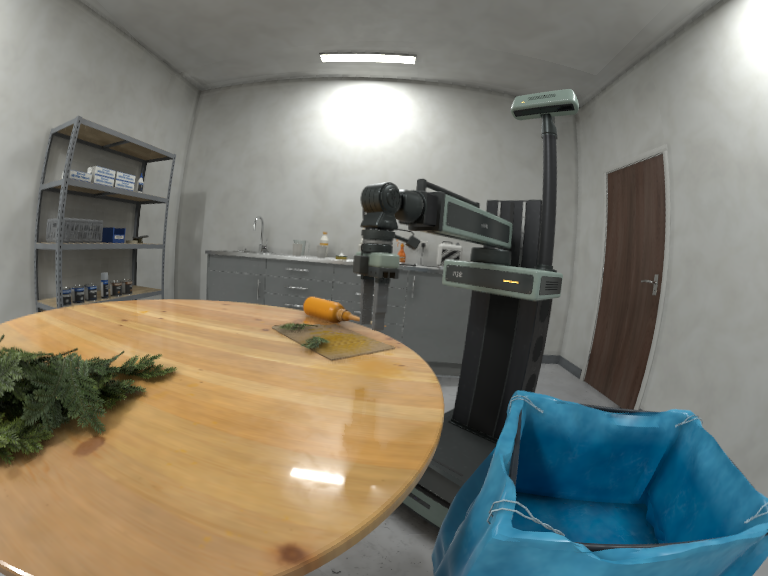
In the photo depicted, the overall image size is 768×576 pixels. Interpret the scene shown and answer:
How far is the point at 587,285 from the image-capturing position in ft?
8.718

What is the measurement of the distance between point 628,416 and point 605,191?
265.5 cm

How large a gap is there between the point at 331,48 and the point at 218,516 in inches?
127.23

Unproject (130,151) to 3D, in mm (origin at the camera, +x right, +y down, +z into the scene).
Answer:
(-2292, -1234, 2000)

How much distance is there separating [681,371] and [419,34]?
10.465 feet

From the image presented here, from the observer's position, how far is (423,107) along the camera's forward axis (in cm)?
285.5

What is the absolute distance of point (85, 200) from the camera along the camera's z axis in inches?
66.90

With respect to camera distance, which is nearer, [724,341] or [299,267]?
[724,341]

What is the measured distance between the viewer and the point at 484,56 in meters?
2.199

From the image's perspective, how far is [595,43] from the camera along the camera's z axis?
1.554m

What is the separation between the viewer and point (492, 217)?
0.914 m

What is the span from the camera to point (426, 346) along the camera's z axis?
2.510m

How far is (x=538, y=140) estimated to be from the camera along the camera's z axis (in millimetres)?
2829

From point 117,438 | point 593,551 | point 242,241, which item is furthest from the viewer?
point 242,241

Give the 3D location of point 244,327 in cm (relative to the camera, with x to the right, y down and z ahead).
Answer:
(-39.2, 11.1, 82.0)

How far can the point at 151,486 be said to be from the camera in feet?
0.661

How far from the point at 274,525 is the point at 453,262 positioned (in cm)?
93.9

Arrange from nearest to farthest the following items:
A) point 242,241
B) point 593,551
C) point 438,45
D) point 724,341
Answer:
point 593,551 → point 724,341 → point 438,45 → point 242,241

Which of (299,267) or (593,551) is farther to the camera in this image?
(299,267)

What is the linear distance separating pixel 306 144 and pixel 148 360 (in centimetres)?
300.3

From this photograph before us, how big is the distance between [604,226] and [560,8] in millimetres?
1917

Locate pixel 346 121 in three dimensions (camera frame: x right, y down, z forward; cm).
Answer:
(-38.5, -170.9, 290.4)

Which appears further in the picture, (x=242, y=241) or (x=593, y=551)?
(x=242, y=241)
